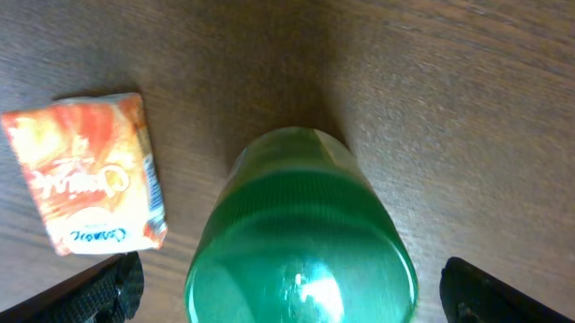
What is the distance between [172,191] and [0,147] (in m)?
0.093

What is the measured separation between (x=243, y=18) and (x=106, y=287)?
118mm

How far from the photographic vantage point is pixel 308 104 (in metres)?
0.151

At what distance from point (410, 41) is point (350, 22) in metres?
0.029

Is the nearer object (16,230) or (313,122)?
(313,122)

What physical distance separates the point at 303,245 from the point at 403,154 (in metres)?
0.102

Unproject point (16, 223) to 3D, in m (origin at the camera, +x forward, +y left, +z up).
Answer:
(0.172, 0.158, -0.036)

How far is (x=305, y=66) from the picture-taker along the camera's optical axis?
14.5cm

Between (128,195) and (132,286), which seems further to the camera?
(128,195)

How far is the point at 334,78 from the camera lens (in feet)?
0.482

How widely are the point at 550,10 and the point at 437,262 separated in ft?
0.455

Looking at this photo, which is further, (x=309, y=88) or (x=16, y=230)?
(x=16, y=230)

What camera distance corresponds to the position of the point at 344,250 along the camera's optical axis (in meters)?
0.079

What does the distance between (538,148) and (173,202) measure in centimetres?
19.7

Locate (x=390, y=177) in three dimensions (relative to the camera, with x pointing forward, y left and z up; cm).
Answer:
(16.4, -5.5, -0.9)

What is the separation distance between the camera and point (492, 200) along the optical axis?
16.9cm

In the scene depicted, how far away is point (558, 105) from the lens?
0.152 meters

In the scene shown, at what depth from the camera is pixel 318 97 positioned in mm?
150

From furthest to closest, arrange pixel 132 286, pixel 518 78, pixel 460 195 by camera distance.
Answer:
pixel 460 195 → pixel 518 78 → pixel 132 286

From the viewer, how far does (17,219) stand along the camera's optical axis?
17.1 centimetres

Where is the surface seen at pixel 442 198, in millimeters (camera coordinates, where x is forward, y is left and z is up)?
(168, -85, -20)

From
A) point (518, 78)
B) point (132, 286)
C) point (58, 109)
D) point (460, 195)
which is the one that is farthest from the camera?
point (460, 195)

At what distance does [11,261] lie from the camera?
181 millimetres
